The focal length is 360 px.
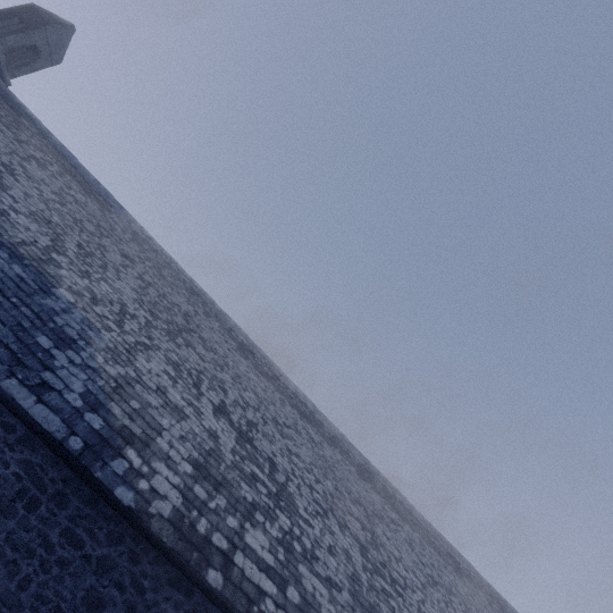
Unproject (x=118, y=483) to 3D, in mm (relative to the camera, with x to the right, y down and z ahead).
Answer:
(-3077, 2890, 5676)

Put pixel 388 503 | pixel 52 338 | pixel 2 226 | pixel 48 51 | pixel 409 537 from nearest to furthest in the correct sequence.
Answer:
1. pixel 52 338
2. pixel 2 226
3. pixel 409 537
4. pixel 388 503
5. pixel 48 51

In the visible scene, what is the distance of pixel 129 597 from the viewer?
5.28m

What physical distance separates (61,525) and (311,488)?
660cm

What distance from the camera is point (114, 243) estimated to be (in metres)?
11.5

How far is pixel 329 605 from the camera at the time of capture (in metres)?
7.35

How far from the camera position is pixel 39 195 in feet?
32.7

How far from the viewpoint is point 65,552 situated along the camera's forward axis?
5.14 m

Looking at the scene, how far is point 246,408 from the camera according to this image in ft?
34.8

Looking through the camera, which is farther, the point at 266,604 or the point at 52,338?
the point at 52,338

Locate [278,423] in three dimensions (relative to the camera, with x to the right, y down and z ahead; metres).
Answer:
(-0.92, 3.82, 11.53)

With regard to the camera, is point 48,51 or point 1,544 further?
point 48,51

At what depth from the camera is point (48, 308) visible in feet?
23.8

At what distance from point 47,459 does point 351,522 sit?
337 inches

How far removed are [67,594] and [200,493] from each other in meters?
2.40

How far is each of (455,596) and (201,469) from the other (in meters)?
11.2

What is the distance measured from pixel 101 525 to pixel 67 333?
375 centimetres

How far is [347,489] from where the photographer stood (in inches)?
477

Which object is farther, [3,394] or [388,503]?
[388,503]

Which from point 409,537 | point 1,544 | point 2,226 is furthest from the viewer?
point 409,537

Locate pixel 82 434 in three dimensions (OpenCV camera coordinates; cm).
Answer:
(-375, 214, 581)

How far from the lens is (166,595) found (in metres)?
5.48

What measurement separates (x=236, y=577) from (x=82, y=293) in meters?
6.89
